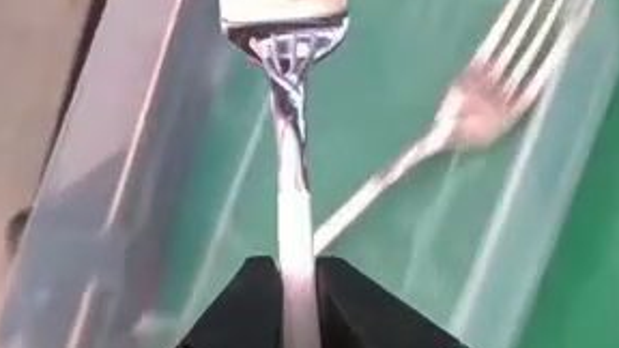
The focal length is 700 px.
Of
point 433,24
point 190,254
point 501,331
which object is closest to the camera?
point 501,331

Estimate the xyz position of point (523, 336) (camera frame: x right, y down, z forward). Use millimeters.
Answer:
(62, 48, 212)

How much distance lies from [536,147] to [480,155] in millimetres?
23

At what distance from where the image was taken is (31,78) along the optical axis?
1944 millimetres

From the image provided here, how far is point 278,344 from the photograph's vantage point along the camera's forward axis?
0.256 feet

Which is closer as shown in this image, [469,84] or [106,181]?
[469,84]

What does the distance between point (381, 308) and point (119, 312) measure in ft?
0.670

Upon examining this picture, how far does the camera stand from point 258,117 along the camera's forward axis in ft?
0.926

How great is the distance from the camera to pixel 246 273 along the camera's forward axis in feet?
0.327

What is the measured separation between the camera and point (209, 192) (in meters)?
0.288

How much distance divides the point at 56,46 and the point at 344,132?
182.9 cm

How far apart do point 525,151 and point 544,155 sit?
1.0 centimetres

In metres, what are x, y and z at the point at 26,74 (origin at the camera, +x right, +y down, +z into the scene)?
(-0.831, -0.294, 1.965)

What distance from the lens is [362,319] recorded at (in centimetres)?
8.3

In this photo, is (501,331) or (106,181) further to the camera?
(106,181)

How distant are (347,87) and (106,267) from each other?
11.5 cm

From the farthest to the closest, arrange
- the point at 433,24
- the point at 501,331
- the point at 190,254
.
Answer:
1. the point at 190,254
2. the point at 433,24
3. the point at 501,331

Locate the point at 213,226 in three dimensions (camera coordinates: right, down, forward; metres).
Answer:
(-0.040, 0.022, 0.284)

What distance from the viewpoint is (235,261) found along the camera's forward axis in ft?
0.901

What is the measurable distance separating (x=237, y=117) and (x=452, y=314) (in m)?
0.121

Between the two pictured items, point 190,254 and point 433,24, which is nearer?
point 433,24

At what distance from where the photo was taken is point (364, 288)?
94 millimetres

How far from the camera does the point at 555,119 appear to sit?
0.205 meters
